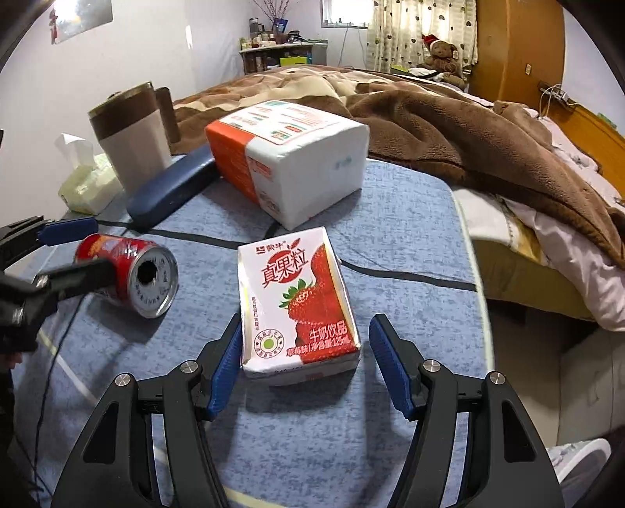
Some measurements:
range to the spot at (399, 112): 416 mm
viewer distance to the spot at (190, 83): 1232 mm
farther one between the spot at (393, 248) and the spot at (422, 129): The spot at (422, 129)
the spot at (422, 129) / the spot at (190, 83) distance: 1684 mm
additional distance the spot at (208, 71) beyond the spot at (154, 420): 1230 mm
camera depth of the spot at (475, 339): 117 mm
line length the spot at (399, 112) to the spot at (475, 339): 479 mm
